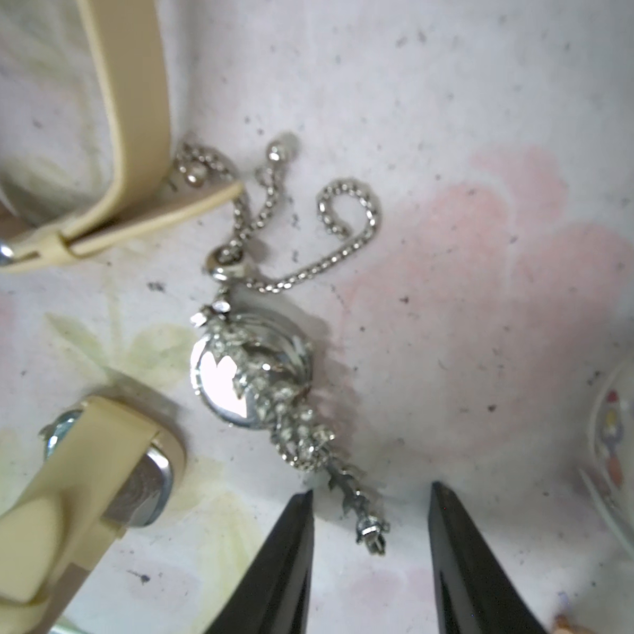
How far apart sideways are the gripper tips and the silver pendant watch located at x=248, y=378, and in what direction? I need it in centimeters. left: 3 centimeters
